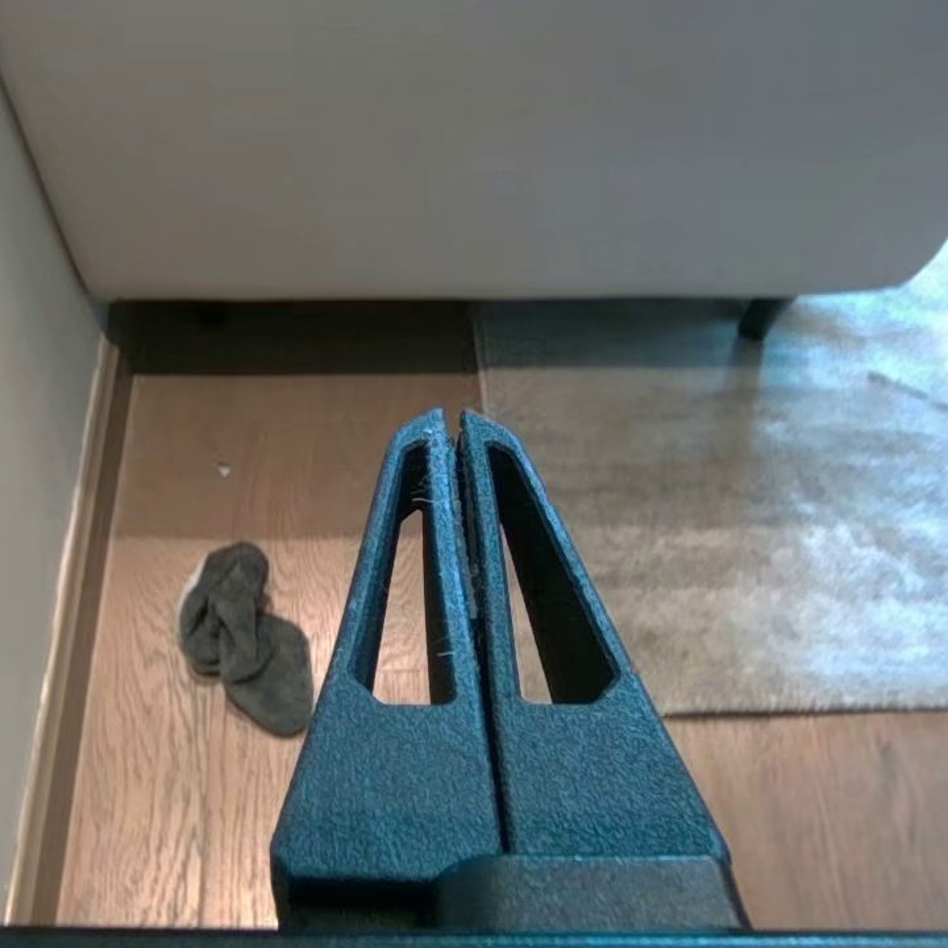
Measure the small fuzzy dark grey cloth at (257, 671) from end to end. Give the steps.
True size: about 17.3 cm
Edge pixels: (204, 564), (289, 734)
Apparent size = sqrt((289 - 204)^2 + (734 - 564)^2) = 190 px
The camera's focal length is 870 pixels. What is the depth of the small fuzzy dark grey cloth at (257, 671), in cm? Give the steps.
Distance = focal length * true size / apparent size = 870 * 17.3 / 190 = 79.2 cm
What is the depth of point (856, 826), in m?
0.759
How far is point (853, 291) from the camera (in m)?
0.863
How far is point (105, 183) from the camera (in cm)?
71.0
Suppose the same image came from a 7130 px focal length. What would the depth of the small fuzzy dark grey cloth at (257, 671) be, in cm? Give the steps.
Distance = focal length * true size / apparent size = 7130 * 17.3 / 190 = 649.2 cm
